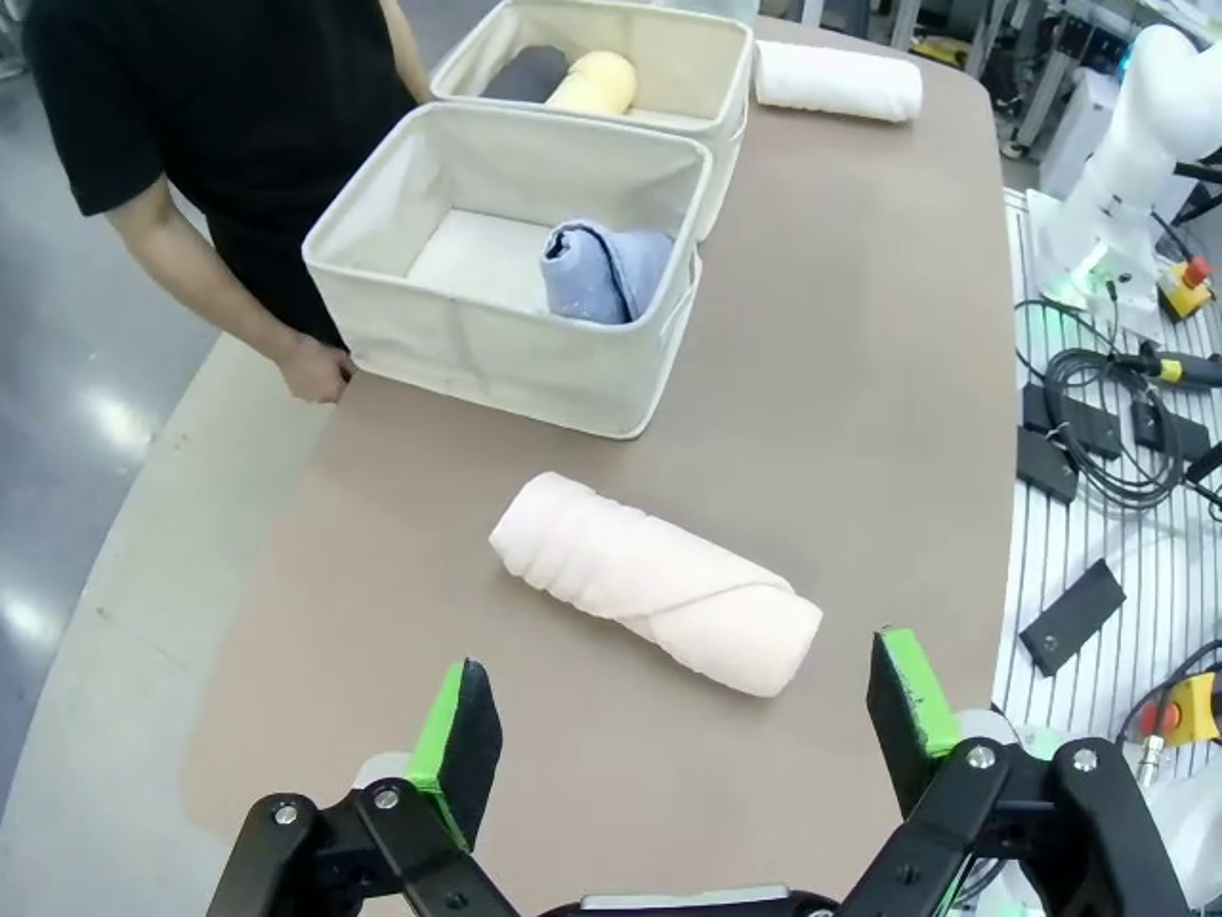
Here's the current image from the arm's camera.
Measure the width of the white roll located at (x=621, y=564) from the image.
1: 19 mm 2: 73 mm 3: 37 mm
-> 2
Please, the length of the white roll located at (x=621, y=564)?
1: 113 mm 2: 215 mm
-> 2
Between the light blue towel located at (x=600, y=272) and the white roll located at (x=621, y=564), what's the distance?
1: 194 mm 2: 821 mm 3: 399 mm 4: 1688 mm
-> 1
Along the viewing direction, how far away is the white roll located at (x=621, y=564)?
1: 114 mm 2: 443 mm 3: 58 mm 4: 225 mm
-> 2
